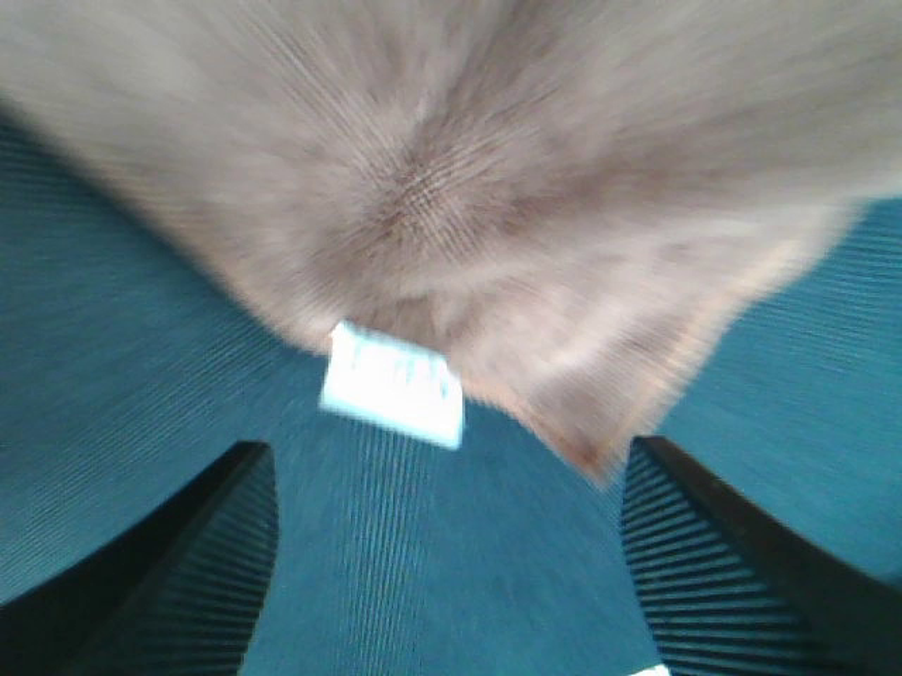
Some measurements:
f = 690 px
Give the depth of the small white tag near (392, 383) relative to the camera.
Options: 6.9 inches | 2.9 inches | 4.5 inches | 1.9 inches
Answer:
6.9 inches
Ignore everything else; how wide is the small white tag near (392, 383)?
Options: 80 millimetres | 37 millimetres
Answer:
37 millimetres
